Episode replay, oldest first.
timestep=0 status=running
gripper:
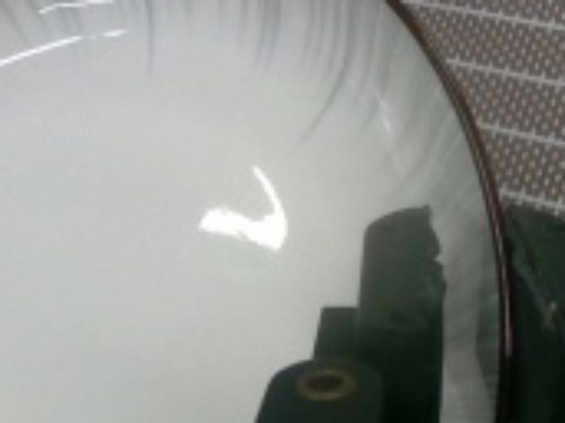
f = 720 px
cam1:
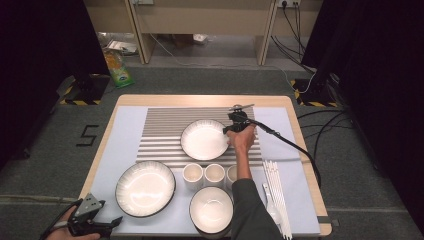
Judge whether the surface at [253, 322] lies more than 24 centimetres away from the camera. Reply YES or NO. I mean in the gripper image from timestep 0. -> NO
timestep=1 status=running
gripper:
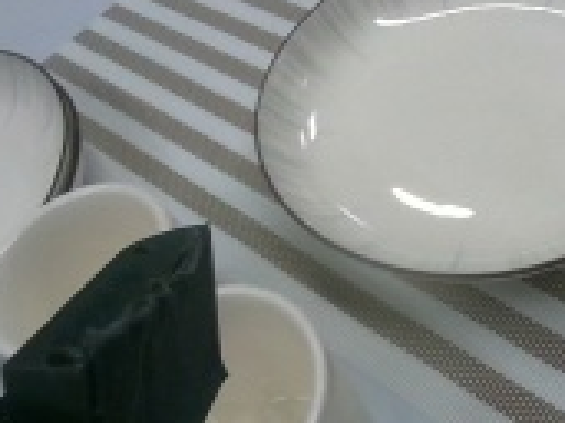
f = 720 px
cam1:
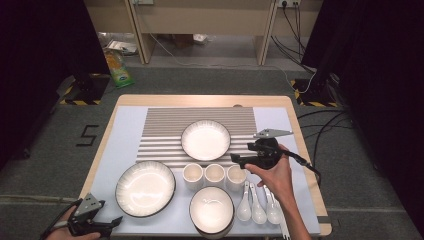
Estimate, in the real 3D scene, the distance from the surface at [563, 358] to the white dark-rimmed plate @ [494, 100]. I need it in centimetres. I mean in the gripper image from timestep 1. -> 12.1 centimetres
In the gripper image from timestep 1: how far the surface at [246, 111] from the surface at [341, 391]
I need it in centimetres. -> 18.9 centimetres
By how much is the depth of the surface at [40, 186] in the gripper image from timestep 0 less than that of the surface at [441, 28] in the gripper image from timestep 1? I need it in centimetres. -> 15.0 centimetres
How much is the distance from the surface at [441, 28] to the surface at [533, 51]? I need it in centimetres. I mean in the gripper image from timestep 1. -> 4.5 centimetres
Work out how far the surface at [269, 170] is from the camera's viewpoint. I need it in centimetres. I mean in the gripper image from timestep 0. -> 14.8 centimetres
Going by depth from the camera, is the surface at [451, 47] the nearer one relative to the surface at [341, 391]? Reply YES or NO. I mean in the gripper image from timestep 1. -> NO
